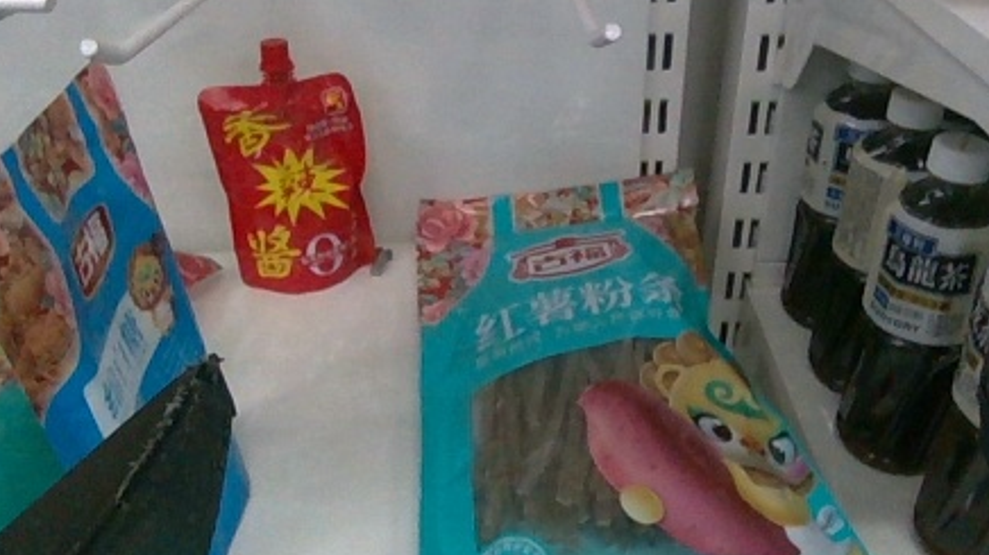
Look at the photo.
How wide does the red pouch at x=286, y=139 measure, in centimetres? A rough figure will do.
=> 9 centimetres or so.
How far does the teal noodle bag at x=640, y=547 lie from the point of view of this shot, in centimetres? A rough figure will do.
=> It's roughly 39 centimetres from the lens.
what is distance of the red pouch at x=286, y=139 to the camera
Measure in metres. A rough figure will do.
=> Somewhere near 0.59 metres.
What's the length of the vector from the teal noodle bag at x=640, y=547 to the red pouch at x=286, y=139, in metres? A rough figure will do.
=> It comes to 0.34 metres.
